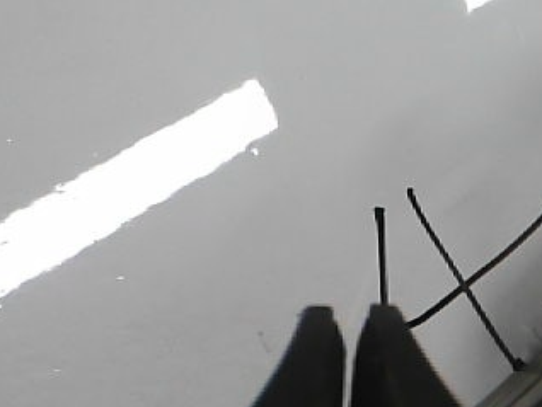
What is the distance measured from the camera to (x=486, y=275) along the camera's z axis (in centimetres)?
45.9

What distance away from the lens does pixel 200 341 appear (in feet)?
1.356

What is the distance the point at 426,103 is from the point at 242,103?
0.379 feet

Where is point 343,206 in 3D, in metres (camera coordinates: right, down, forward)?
(0.040, 0.002, 0.464)

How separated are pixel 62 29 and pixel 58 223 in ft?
0.393

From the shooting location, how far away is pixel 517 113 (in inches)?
20.44

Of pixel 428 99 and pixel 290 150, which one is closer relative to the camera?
pixel 290 150

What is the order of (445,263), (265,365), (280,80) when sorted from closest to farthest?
(265,365)
(445,263)
(280,80)

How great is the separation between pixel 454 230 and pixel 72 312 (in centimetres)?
20.6

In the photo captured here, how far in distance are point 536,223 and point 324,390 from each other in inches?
16.50

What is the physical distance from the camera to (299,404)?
8.7 centimetres

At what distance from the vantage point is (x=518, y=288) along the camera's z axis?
1.504ft

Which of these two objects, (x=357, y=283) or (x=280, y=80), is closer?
(x=357, y=283)

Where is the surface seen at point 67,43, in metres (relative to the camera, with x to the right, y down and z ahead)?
(-0.113, -0.090, 0.476)

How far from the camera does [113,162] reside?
0.449m

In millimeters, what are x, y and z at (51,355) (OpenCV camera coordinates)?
(-97, 67, 398)

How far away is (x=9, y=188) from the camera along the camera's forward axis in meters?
0.431

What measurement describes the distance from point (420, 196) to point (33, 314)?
0.212 meters

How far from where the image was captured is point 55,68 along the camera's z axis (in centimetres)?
46.7

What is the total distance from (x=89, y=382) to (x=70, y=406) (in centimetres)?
1.2

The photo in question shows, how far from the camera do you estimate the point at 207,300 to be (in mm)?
423

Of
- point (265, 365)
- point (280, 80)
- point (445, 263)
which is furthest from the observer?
point (280, 80)
